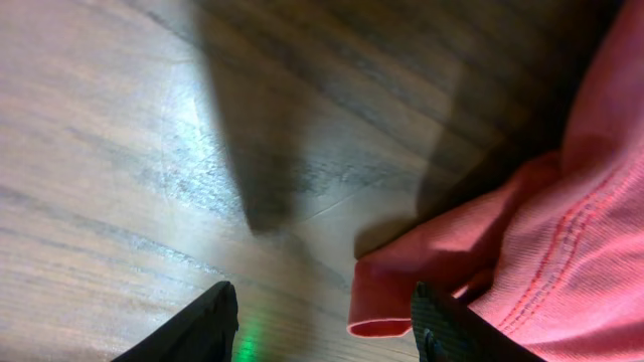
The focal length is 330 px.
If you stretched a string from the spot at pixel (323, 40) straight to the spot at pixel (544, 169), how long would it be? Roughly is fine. Roughly 6 centimeters in a straight line.
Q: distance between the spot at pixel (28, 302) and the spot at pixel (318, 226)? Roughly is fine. Approximately 12 centimeters.
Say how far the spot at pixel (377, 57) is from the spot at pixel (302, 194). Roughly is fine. About 5 centimeters.
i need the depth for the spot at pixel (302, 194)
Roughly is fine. It's 10 centimeters away.
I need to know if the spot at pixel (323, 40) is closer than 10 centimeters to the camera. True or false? True.
